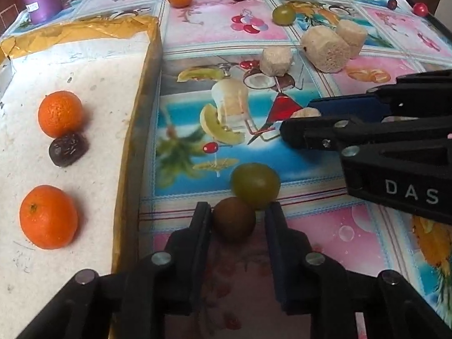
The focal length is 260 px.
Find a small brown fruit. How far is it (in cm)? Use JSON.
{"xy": [233, 218], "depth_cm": 11.0}
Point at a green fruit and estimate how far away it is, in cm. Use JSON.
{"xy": [255, 185], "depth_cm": 12.2}
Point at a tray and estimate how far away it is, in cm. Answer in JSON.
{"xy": [141, 115], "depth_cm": 13.5}
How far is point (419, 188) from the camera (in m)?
0.063
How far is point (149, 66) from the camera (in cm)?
14.9
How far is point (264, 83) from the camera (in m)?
0.194
